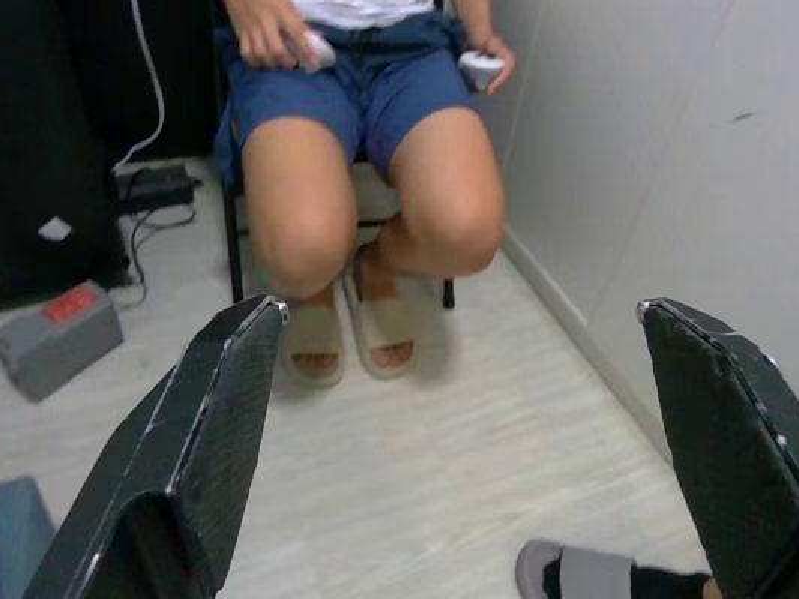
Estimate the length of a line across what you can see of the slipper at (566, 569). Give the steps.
Real span ≈ 15.6 cm
Endpoints: (515, 569), (630, 569)
Apparent span = 630 − 515 = 115 px
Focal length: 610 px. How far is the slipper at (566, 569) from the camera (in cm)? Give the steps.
Depth = focal length × real span ÷ apparent span = 610 × 15.6 ÷ 115 = 82.7 cm
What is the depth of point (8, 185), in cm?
91.9
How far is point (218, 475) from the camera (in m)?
0.078
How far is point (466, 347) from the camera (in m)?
1.174
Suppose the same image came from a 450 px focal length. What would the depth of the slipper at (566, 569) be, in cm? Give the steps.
Depth = focal length × real span ÷ apparent span = 450 × 15.6 ÷ 115 = 61.0 cm
